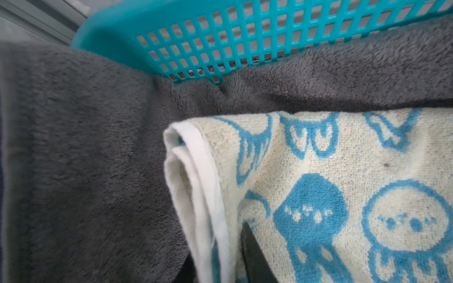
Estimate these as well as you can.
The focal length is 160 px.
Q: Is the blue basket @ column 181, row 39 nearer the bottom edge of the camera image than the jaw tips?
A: No.
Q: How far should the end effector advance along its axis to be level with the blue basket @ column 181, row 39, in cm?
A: 8.2 cm in the pointing direction.
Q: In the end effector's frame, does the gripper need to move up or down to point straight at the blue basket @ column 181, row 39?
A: It's up.
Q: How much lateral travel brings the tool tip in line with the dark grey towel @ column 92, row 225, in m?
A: I'd say 0.072 m left.
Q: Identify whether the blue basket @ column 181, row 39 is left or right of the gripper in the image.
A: Left for the blue basket @ column 181, row 39.
